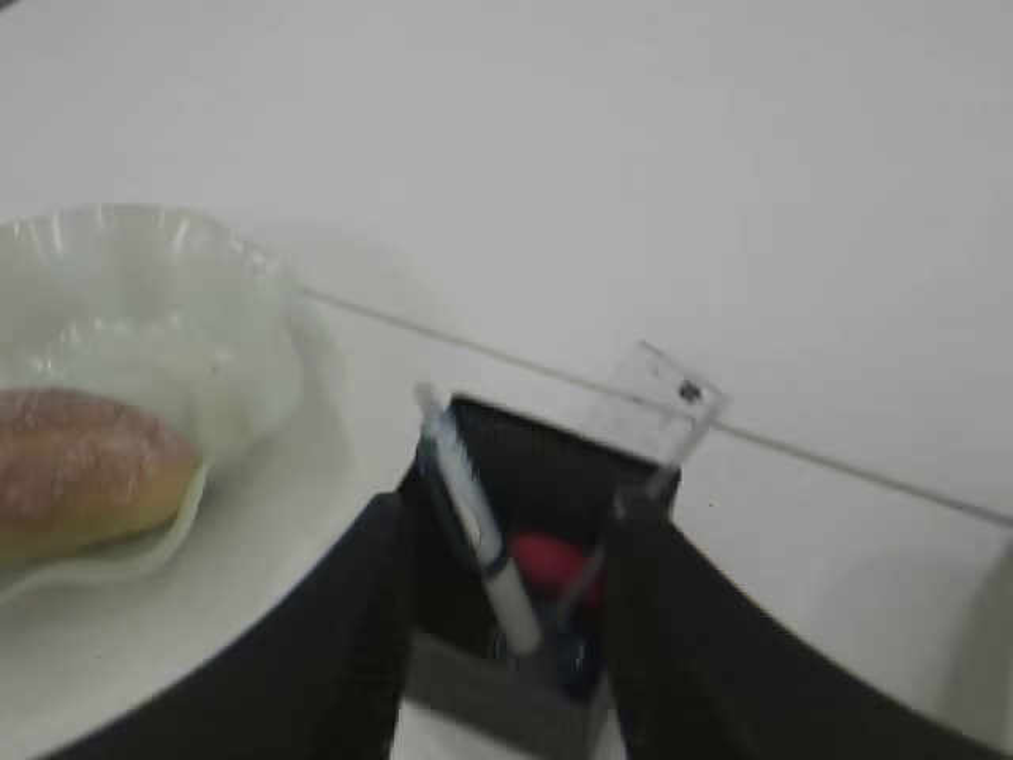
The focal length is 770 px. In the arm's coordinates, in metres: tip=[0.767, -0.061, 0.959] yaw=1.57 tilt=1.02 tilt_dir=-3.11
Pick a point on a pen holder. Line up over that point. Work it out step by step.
Pen holder: at (550, 482)
Where the gripper would land: (524, 719)
Error right in the picture ≈ 0.012 m
Error up in the picture ≈ 0.058 m
Picture right, in the arm's axes = (cos(yaw), sin(yaw)) = (cos(1.57), sin(1.57)) = (0.001, 1.000)
Picture up, in the arm's axes = (-sin(yaw), cos(yaw)) = (-1.000, 0.001)
Move = error right × picture right + error up × picture up = 0.012 × (0.001, 1.000) + 0.058 × (-1.000, 0.001) = (-0.058, 0.012) m
New position = tip + move = (0.767, -0.061) + (-0.058, 0.012) = (0.709, -0.049) m
Length of the move = √((-0.058)² + 0.012²) = 0.059 m
Already lined up (within 0.02 m)? 0.059 ≥ 0.02, so no
